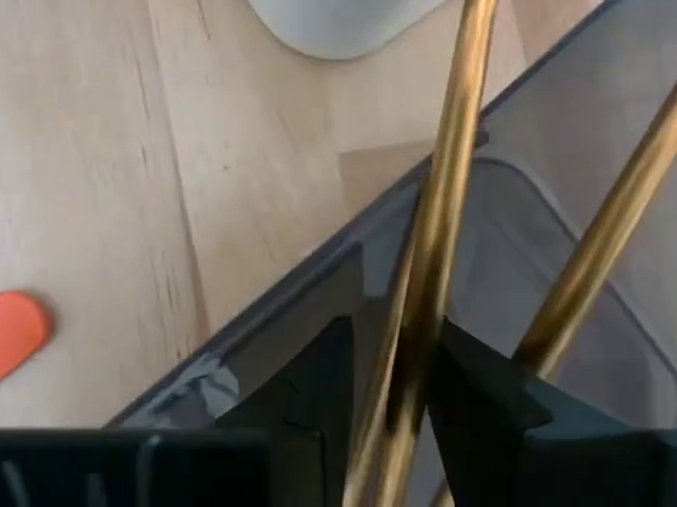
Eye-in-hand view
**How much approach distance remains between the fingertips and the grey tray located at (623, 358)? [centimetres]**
around 3.9 cm

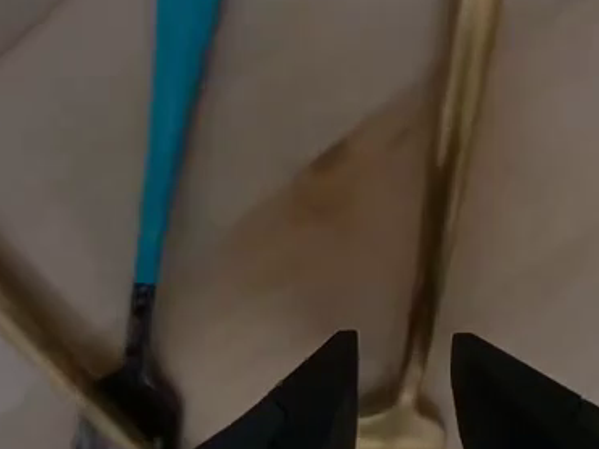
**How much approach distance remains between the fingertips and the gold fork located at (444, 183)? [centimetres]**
around 0.6 cm

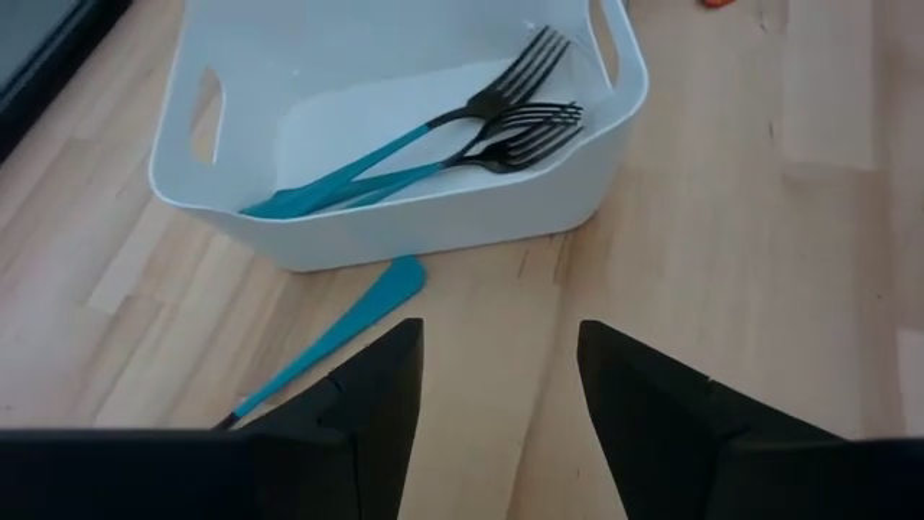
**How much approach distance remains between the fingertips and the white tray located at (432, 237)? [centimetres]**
around 11.6 cm

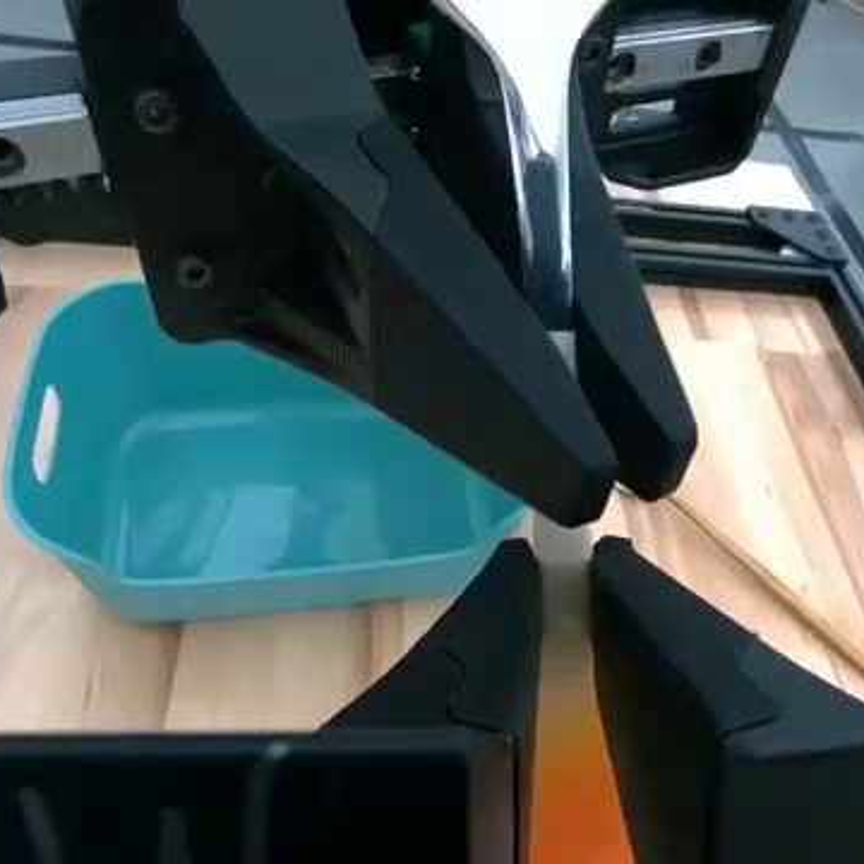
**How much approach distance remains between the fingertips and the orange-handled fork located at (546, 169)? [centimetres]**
around 0.9 cm

